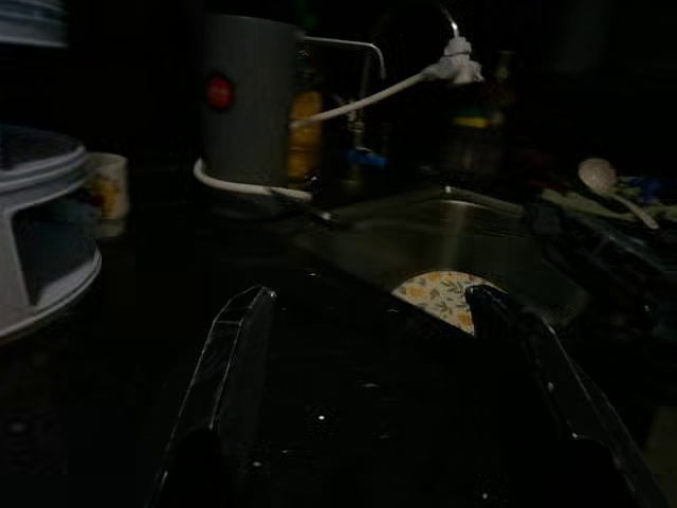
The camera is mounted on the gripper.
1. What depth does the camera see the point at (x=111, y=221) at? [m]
0.467
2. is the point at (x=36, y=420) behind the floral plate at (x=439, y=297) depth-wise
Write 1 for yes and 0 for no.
0
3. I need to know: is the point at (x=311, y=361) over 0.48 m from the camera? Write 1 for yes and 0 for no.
0
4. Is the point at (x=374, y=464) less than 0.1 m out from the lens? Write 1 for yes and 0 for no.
0
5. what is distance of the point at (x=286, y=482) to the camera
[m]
0.224
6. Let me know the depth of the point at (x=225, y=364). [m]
0.074
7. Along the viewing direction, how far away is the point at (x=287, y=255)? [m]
0.487
